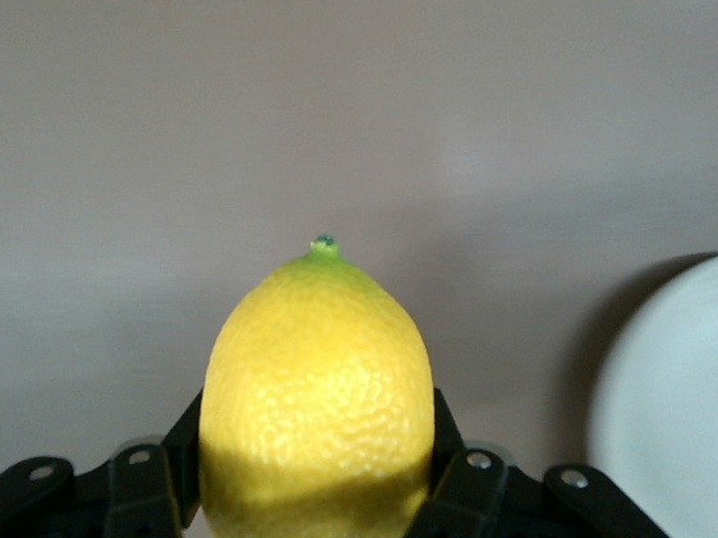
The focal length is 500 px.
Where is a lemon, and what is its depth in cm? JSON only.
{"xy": [316, 426], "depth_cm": 11.6}
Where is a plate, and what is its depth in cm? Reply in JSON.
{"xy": [673, 407], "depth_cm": 26.2}
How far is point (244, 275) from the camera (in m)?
0.26
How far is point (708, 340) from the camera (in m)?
0.26
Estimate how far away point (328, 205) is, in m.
0.27
